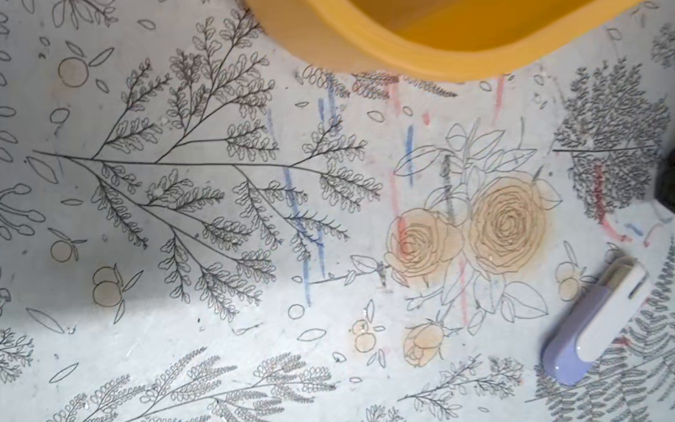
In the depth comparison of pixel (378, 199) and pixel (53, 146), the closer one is pixel (53, 146).
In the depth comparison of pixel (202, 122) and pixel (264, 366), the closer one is pixel (202, 122).
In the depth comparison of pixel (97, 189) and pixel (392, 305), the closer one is pixel (97, 189).
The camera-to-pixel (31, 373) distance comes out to 13cm.
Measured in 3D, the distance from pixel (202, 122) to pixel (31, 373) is 10cm.
